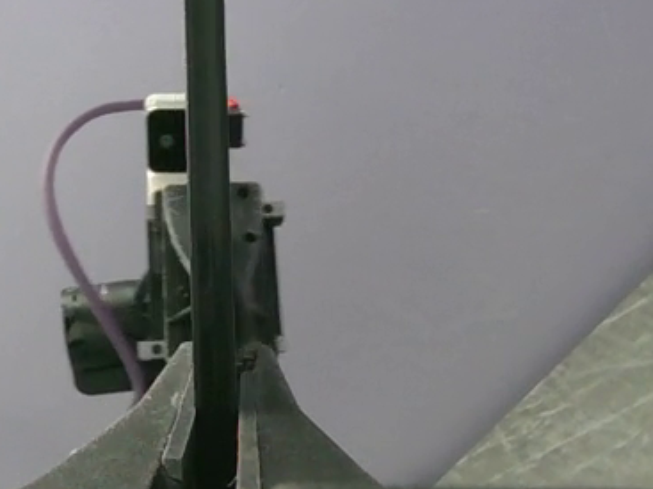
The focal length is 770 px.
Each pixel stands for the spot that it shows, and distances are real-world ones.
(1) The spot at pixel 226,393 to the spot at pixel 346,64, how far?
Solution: 27.0 inches
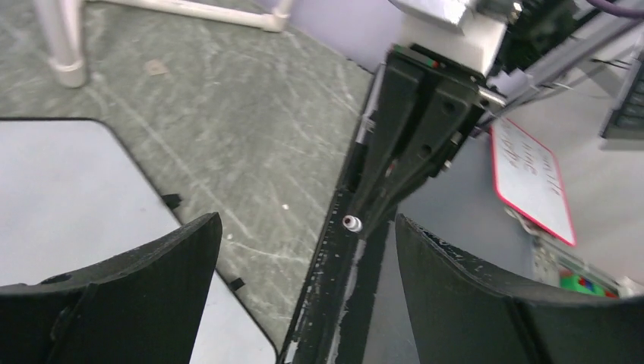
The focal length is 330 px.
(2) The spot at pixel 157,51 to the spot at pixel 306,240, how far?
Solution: 16.9 inches
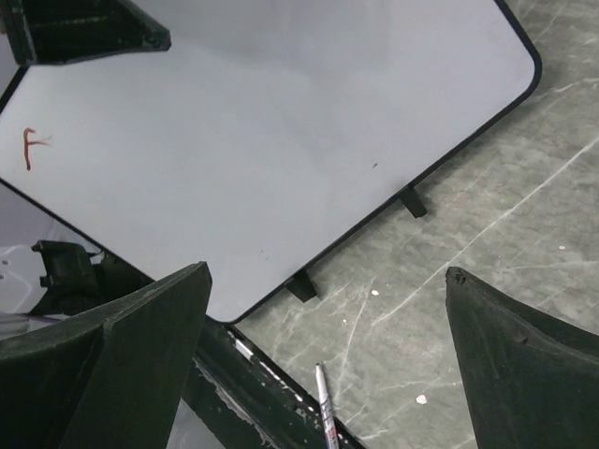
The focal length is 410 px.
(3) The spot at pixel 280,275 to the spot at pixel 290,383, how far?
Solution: 4.9 inches
